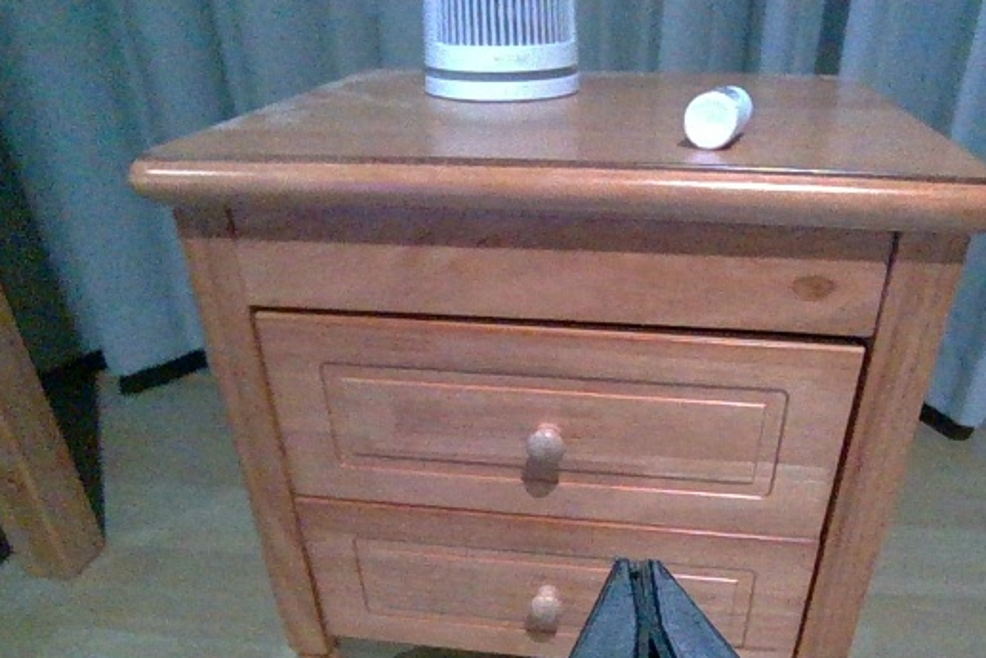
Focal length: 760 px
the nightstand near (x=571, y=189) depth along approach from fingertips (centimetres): 33.2
